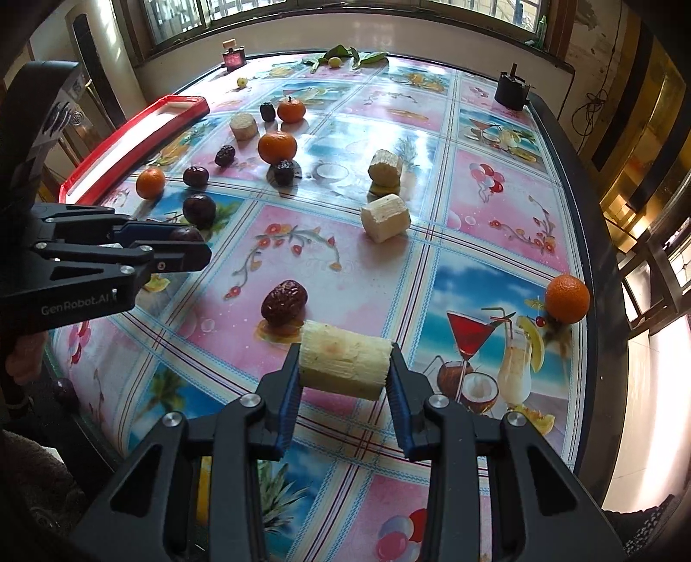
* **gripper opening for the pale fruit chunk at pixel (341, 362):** 3 cm
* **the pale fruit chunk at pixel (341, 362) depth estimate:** 9 cm
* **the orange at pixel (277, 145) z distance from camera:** 21 cm
